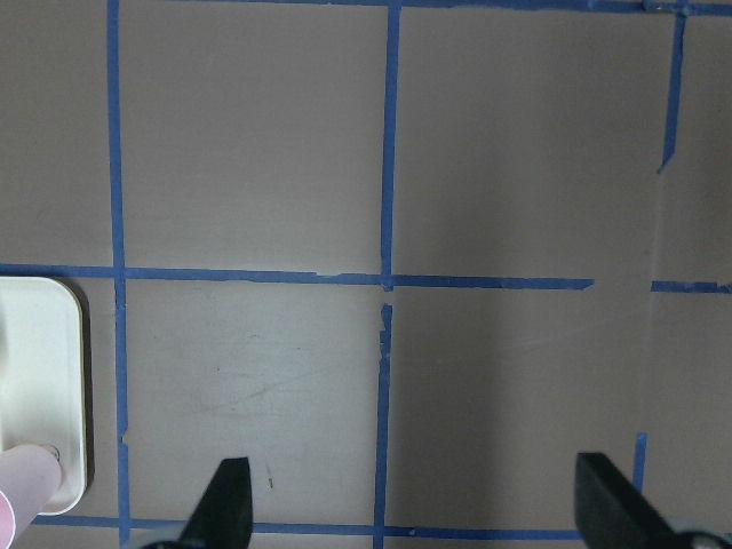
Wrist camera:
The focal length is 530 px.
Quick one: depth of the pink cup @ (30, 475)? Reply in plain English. The camera sees the pink cup @ (30, 475) at a depth of 0.453 m.
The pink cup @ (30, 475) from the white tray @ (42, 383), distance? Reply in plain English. The pink cup @ (30, 475) and the white tray @ (42, 383) are 0.079 m apart.
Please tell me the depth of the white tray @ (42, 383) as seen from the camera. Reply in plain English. In this image, the depth of the white tray @ (42, 383) is roughly 0.485 m.
